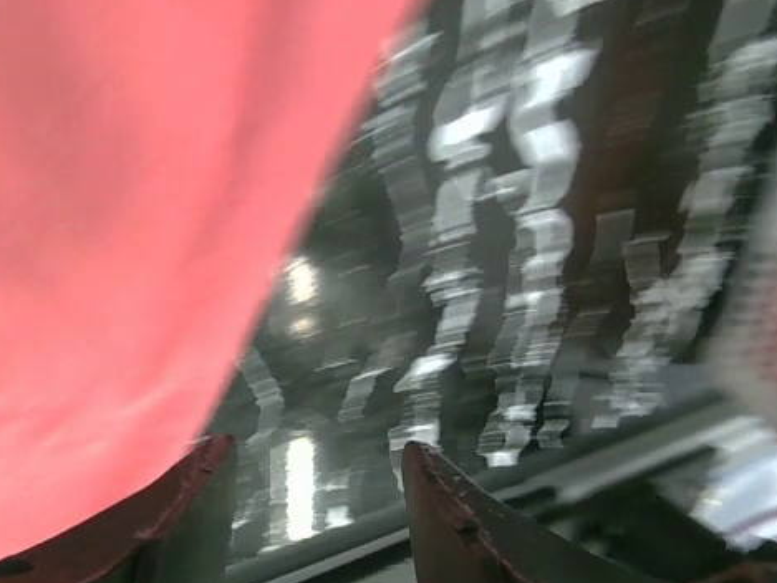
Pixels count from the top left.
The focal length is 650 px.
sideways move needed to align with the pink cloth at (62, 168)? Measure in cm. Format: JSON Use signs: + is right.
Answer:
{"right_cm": -7}
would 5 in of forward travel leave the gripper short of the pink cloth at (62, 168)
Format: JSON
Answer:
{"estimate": false}
